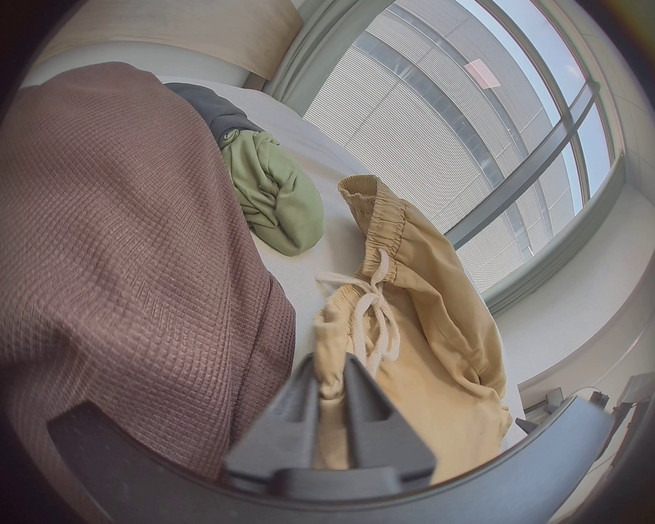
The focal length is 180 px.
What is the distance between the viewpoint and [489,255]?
1.182 metres

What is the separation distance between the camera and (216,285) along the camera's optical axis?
0.065 m

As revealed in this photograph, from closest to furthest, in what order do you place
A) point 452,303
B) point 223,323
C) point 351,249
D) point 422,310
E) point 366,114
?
point 223,323, point 452,303, point 422,310, point 351,249, point 366,114

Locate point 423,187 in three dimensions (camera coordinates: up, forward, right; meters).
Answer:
(0.513, 1.056, 0.650)

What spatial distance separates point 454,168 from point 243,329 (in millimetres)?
1407

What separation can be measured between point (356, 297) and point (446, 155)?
4.221 feet

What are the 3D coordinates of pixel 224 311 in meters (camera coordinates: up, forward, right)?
(-0.020, 0.064, -0.042)

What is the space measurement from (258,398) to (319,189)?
0.831 feet

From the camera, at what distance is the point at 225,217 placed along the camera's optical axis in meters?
0.092

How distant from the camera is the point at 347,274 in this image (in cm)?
17.2

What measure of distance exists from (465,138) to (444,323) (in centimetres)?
134.0

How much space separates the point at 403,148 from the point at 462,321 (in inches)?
45.32

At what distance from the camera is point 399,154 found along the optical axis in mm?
946

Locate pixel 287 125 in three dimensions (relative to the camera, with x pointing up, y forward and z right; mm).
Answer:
(382, 411, -114)

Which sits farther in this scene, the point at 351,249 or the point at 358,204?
the point at 351,249

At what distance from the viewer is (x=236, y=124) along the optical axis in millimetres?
118

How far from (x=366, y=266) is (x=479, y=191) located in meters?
1.481

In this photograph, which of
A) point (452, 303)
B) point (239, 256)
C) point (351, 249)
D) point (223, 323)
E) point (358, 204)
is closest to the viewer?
point (223, 323)

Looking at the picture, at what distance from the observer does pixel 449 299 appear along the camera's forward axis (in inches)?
4.98

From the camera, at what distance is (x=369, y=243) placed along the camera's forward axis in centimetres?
14.6

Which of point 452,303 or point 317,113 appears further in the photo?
point 317,113

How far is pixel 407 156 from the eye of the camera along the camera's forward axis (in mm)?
949

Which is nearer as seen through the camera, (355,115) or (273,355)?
(273,355)
